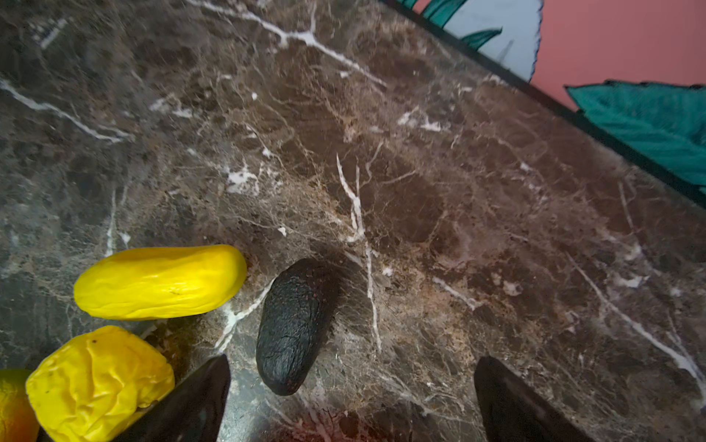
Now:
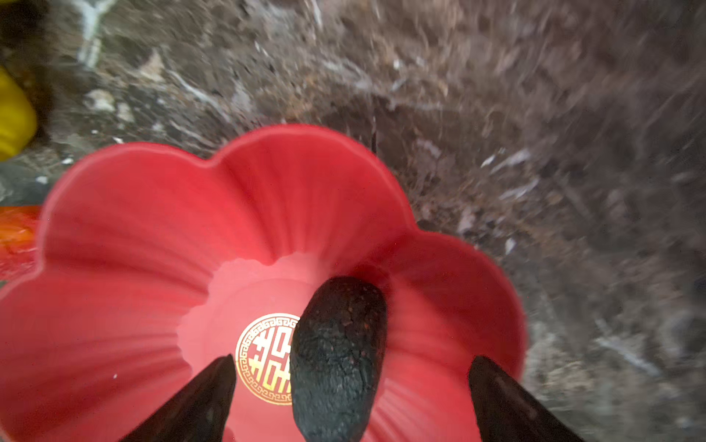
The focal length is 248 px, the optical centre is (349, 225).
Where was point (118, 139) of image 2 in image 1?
hidden
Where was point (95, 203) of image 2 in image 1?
out of view
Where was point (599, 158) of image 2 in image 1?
out of view
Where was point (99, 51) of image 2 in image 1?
[229, 342]
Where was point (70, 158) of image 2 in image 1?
hidden
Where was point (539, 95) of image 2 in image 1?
hidden
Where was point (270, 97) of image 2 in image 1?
[339, 393]
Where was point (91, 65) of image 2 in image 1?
[221, 351]
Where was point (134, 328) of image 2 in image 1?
out of view
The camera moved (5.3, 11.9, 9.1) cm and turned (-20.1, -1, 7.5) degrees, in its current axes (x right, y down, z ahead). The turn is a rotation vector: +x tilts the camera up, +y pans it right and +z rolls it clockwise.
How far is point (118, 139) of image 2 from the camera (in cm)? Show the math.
In image 1: hidden, so can't triangulate
Estimated depth ≈ 14.7 cm
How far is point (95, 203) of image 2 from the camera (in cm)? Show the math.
In image 1: out of view, so can't triangulate
Estimated depth ≈ 11.1 cm
